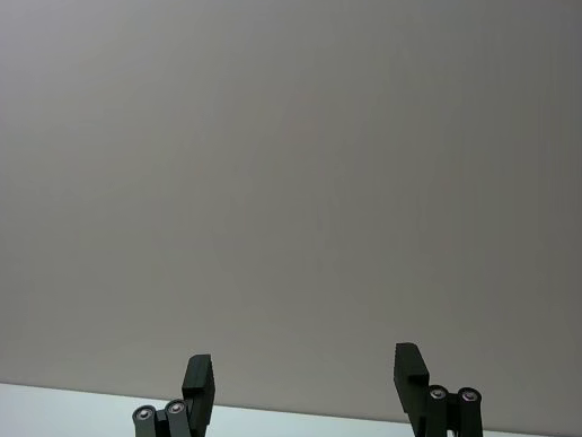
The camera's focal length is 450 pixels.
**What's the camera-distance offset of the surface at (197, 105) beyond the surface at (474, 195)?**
about 60 mm

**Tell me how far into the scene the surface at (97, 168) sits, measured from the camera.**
about 512 mm

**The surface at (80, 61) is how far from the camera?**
about 463 mm

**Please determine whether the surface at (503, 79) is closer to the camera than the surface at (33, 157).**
yes

